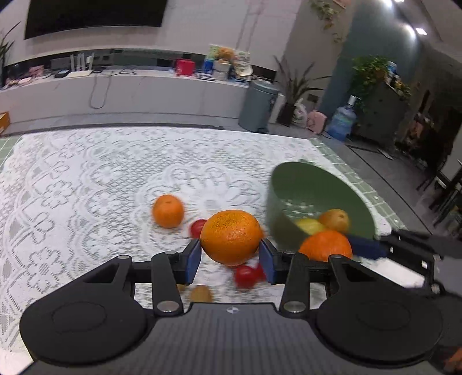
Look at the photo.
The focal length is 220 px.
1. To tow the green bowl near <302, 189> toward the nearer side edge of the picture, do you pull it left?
no
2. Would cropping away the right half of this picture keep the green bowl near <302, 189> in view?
no
